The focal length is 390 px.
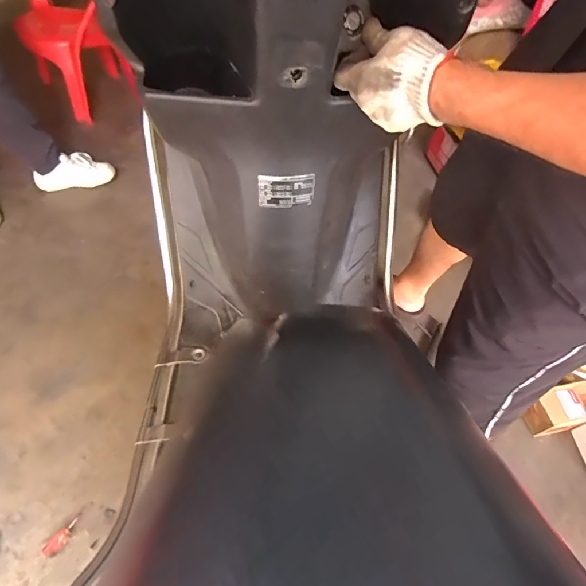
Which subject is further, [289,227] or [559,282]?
[289,227]

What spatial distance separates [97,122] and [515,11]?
179.0 cm

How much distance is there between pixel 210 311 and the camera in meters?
0.789

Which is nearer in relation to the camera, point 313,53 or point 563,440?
point 313,53

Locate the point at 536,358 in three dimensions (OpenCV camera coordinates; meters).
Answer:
(0.294, 0.079, 0.476)

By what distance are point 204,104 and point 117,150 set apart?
1.625m

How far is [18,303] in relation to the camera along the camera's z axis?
1192mm

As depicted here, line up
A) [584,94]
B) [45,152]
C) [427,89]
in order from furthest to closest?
1. [45,152]
2. [427,89]
3. [584,94]

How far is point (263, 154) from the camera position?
52.6 cm

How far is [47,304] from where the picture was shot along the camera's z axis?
117.8cm

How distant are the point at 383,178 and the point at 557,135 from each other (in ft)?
1.583

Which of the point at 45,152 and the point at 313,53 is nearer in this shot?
the point at 313,53

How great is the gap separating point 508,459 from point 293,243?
82.7 cm

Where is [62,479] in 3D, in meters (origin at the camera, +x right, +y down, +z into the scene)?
(-0.507, 0.411, 0.866)

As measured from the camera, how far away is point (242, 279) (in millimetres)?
724

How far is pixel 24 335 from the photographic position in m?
1.066

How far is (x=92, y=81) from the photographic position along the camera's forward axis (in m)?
1.720

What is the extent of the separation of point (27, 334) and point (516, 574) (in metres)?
1.210

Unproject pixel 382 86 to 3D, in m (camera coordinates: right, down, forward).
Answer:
(0.094, -0.217, 0.413)

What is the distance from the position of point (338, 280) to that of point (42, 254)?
1.048 m

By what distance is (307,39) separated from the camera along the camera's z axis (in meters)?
0.379

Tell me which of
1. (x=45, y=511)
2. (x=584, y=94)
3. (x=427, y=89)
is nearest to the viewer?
(x=584, y=94)

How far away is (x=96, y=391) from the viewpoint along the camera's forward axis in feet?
3.324
